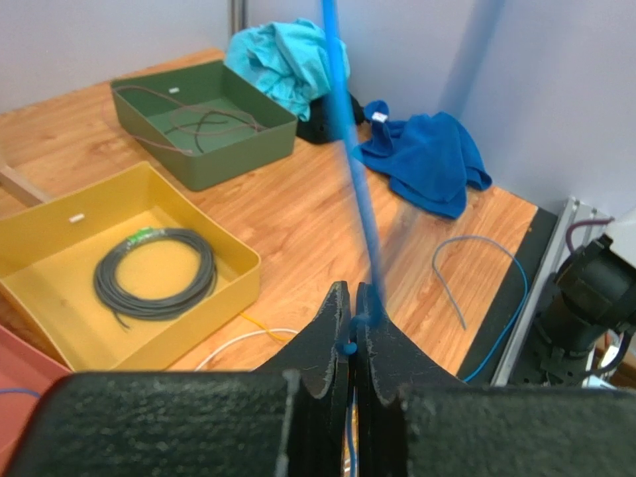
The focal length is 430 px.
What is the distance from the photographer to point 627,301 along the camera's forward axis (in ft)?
1.193

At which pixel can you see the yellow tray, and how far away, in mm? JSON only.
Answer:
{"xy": [234, 283], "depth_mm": 411}

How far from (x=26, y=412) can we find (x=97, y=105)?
48.9 cm

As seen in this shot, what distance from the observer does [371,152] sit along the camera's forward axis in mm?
685

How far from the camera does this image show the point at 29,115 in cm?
65.0

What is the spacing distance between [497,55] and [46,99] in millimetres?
688

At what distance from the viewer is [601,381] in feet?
1.439

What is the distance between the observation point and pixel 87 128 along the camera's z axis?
0.650m

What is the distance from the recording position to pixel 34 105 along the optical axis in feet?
2.199

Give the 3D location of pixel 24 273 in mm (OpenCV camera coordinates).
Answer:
(-297, 36, 460)

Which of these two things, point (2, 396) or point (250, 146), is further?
point (250, 146)

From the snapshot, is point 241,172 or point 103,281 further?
point 241,172

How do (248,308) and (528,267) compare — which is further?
(528,267)

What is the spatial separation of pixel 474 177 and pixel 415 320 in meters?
0.293

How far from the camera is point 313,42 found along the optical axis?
70.0cm

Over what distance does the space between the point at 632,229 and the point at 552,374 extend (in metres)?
0.174

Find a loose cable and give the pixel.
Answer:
[479,238]

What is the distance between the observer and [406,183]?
63.6cm

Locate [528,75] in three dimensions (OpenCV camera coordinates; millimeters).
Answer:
(315, -244, 618)
